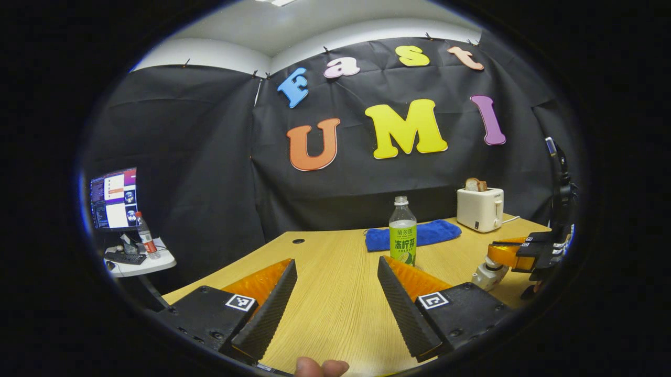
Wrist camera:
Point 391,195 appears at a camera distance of 66cm.
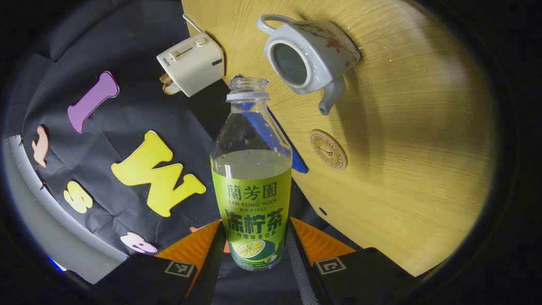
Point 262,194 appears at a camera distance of 9cm.
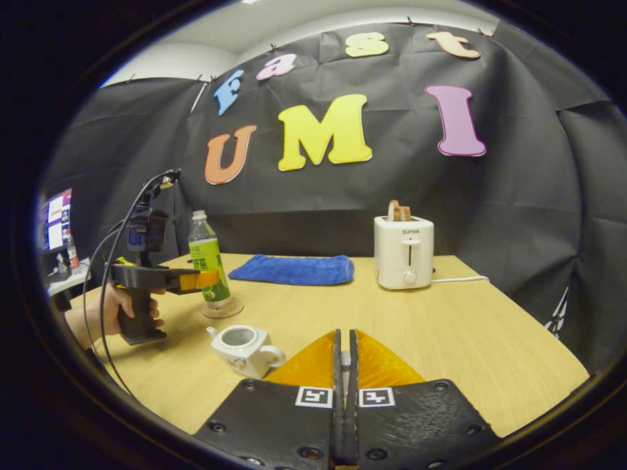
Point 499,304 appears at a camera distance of 25cm.
